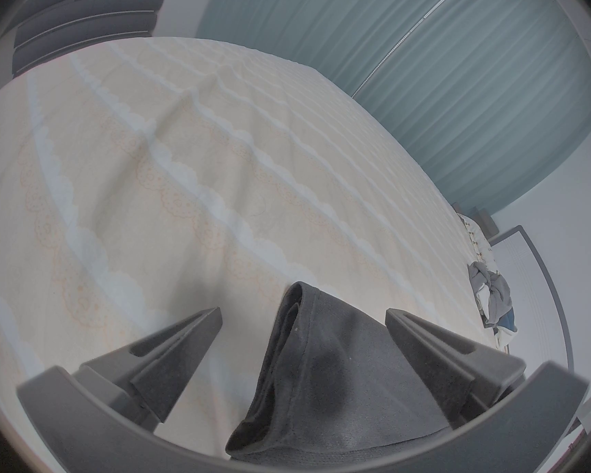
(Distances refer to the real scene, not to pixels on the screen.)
What's the as-the-crow-flies distance from the spot at <303, 90> to the spot at <358, 126>? Tell me briefly.

204 mm or so.

What's the as-the-crow-flies distance from the spot at <343, 309> to the spot at <356, 124>? Tell me briefly.

547 mm or so.

What's the as-the-crow-flies distance from the spot at <410, 118> to the spot at <149, 284>? Tell me briefly.

1565 mm or so.

I'd like the distance from the camera to the spot at <358, 126>. Answer in a sentence.

Its depth is about 466 mm.

Find the distance between the spot at <343, 309> and the camera. Tell me briefly.

Maybe 117 mm.

